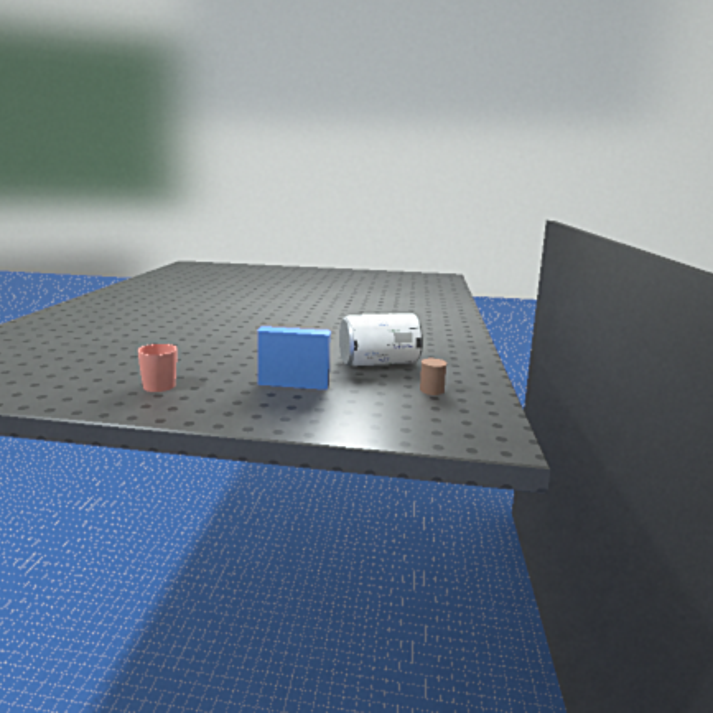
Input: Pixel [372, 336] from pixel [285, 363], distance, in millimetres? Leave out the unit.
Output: 139
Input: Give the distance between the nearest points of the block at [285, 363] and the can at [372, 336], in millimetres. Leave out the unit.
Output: 56
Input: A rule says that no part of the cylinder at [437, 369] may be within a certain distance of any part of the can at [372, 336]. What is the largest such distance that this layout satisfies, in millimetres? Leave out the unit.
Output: 64
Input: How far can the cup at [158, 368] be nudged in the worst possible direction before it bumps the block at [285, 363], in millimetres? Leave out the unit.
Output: 105
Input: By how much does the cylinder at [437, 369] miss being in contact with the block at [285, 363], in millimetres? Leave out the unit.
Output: 121
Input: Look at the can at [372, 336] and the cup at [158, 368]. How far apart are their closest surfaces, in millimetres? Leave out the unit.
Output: 239
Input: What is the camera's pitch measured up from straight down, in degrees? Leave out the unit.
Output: 72
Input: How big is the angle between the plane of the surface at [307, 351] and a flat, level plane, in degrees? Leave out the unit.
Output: 90
